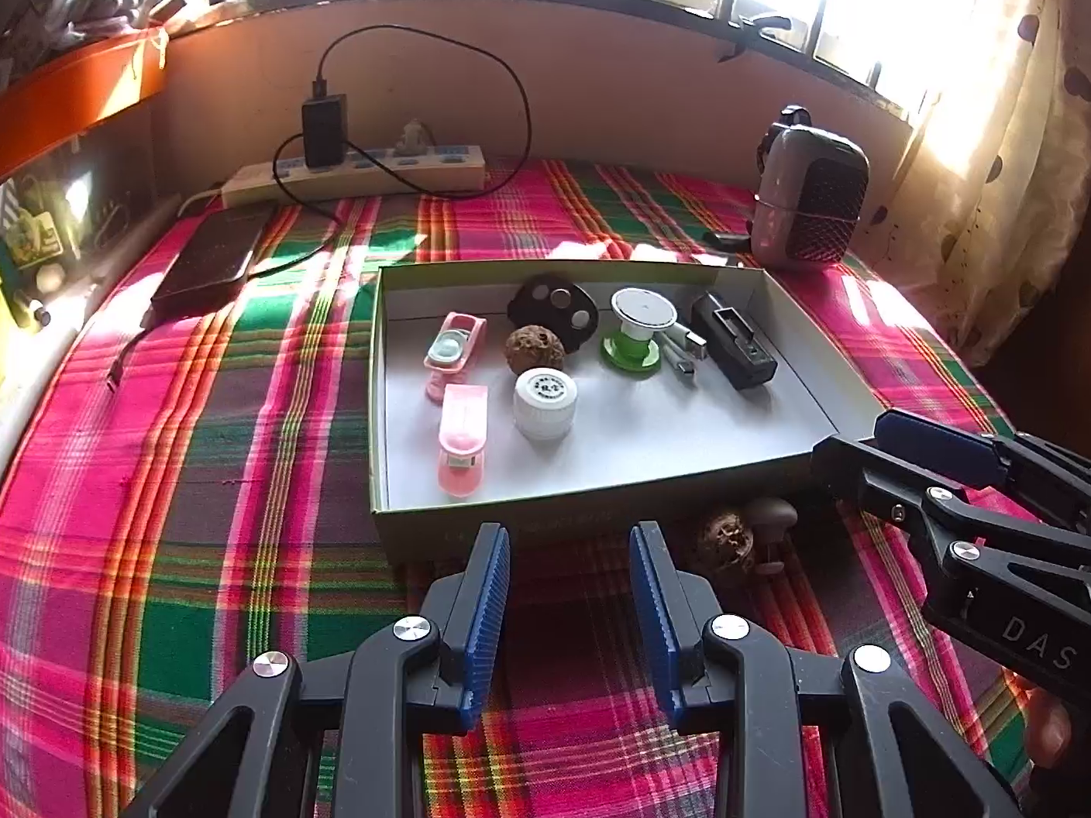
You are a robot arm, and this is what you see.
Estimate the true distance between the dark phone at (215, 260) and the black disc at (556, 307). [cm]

Close to 24.2 cm.

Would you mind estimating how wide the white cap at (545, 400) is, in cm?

Around 2.6 cm, I'd say.

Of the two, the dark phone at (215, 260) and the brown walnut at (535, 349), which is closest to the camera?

The brown walnut is nearer.

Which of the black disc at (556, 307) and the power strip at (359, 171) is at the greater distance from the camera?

My answer is the power strip.

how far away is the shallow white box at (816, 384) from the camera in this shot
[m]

Its depth is about 0.255 m.

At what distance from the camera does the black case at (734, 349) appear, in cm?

24.8 cm.

